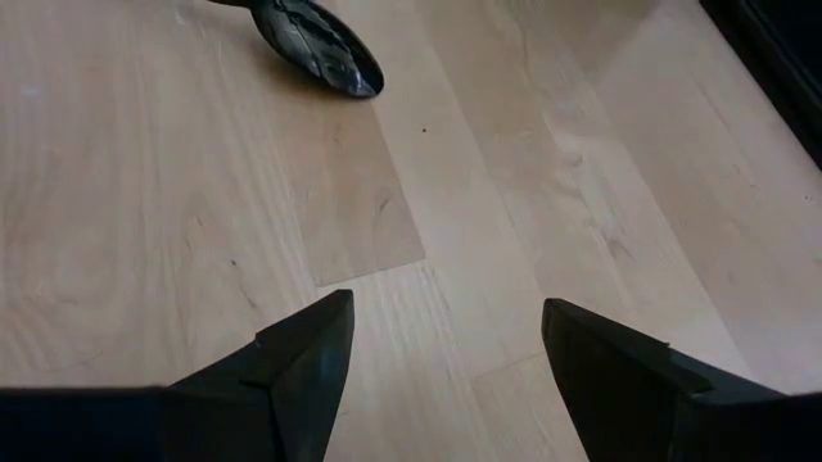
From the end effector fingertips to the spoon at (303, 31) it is 146 millimetres.
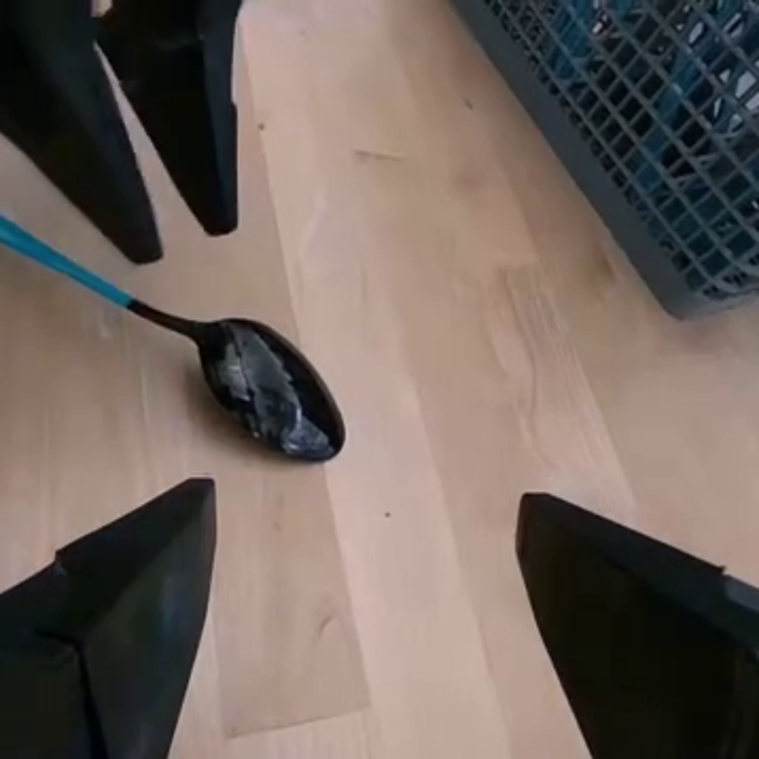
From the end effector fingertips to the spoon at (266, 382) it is 137 millimetres.
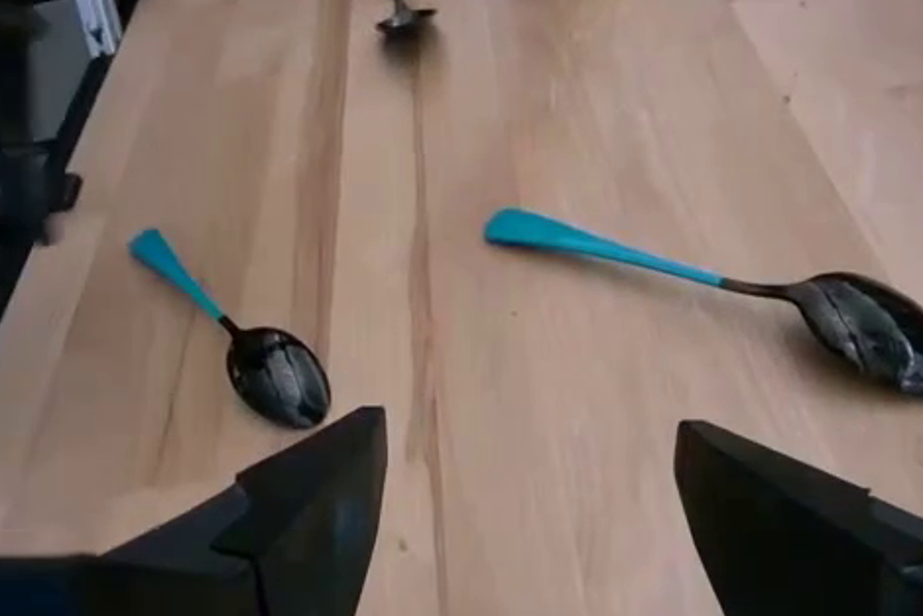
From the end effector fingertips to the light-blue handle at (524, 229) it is 191 millimetres.
